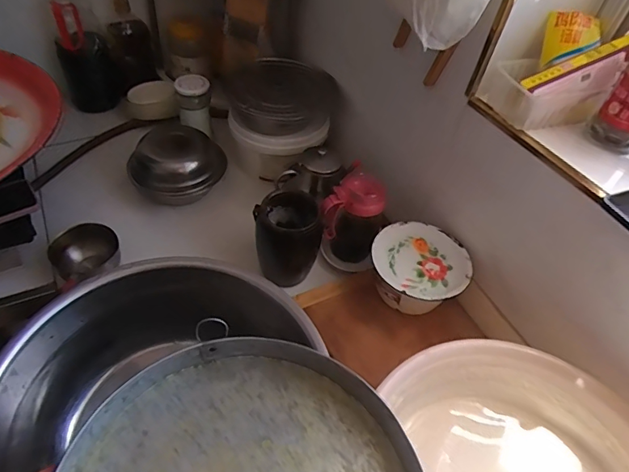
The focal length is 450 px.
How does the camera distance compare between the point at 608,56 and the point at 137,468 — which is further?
the point at 608,56

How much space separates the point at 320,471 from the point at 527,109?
481mm

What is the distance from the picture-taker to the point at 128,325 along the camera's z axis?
0.592 m

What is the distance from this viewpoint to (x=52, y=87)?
79.8 cm

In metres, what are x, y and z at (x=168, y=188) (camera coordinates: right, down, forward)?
(-0.281, -0.091, 0.842)

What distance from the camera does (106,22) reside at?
1051mm

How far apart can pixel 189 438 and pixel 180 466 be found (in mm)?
26

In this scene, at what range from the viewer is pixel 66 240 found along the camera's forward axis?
0.763 metres

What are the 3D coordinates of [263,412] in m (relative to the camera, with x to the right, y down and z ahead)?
(-0.054, 0.184, 0.465)

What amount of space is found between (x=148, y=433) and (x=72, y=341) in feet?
0.642

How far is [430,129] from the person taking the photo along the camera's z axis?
2.752 ft

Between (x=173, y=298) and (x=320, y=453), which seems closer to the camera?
(x=320, y=453)

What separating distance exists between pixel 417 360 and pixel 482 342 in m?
0.087

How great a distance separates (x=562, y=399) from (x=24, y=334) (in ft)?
2.110

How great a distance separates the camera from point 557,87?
1.839ft

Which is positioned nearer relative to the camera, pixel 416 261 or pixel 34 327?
pixel 34 327

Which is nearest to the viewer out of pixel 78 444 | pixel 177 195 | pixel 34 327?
pixel 78 444

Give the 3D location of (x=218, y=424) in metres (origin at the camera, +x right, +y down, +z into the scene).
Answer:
(-0.099, 0.192, 0.452)

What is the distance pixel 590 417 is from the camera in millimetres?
548

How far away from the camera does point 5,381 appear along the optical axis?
1.554ft

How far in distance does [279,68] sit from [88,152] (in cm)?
47.4

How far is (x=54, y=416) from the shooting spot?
51.4cm

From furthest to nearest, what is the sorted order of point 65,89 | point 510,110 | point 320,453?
point 65,89
point 510,110
point 320,453
